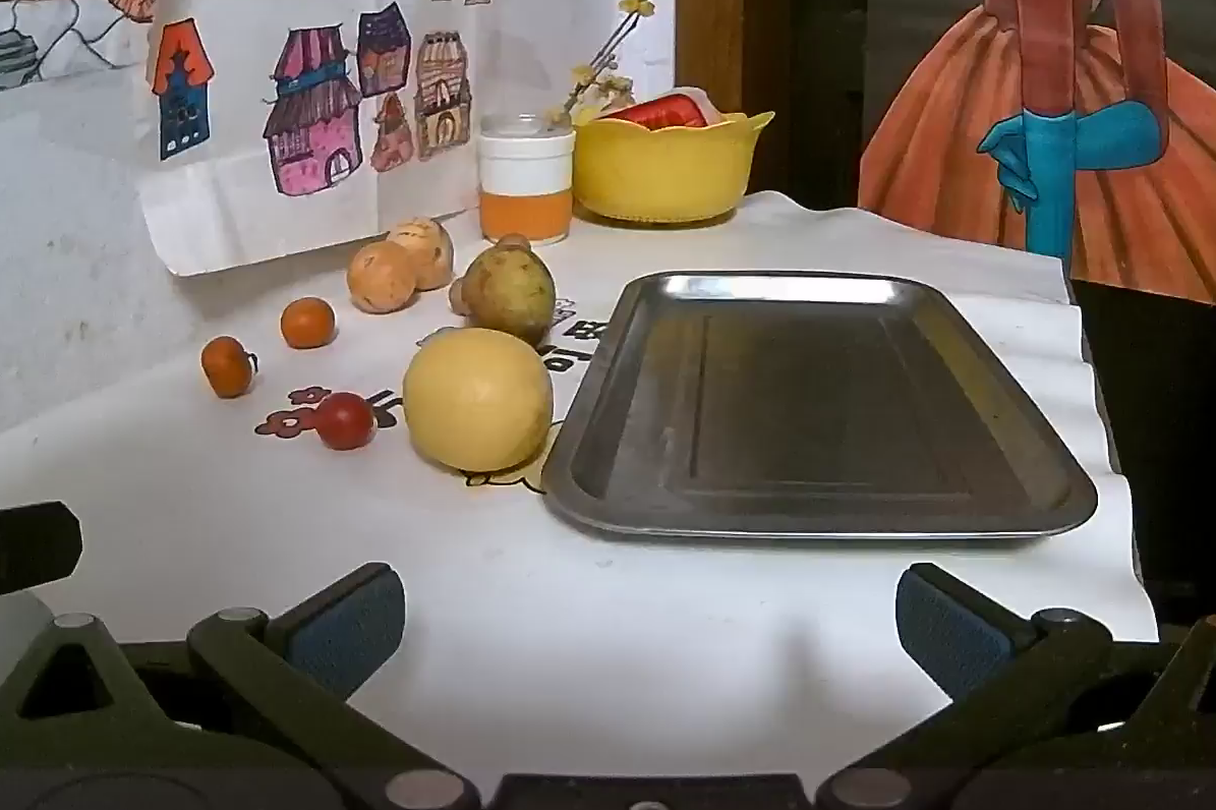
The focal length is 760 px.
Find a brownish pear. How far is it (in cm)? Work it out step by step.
Position in the image: (510, 294)
Edges: (466, 270), (556, 300)
Size in pixels = √((556 − 466)² + (300 − 270)²) = 95 px
Actual size ≈ 5.3 cm
Depth = focal length × actual size / size in pixels = 760 × 5.3 / 95 = 42.4 cm
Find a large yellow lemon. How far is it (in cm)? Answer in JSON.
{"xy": [479, 414], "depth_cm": 27.2}
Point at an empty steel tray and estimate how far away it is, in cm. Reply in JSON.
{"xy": [825, 409], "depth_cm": 35.1}
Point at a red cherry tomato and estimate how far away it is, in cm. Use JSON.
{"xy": [347, 419], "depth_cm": 30.2}
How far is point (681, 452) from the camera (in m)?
0.32
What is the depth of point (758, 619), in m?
0.22
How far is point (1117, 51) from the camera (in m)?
0.77
